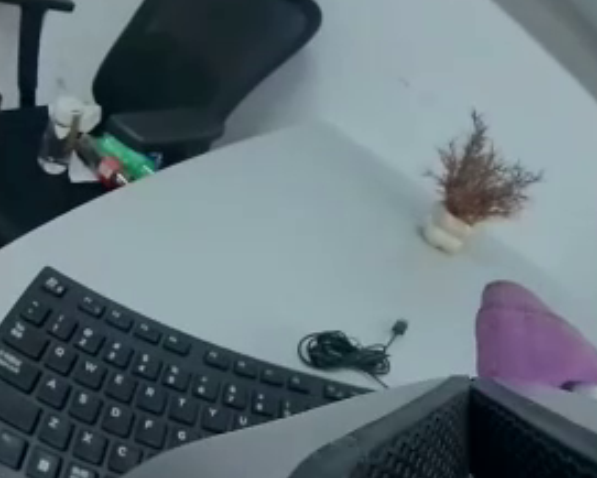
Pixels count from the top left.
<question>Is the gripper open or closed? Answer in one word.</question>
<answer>Closed</answer>
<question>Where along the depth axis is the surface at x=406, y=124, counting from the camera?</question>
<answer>About 88.0 cm.</answer>
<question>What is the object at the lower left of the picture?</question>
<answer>It is a black computer keyboard.</answer>
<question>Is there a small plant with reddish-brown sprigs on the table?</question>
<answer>Yes, there is.</answer>
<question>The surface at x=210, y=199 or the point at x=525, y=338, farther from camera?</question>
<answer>The surface at x=210, y=199.</answer>
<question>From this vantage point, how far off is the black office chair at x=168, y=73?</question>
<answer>About 87.1 cm.</answer>
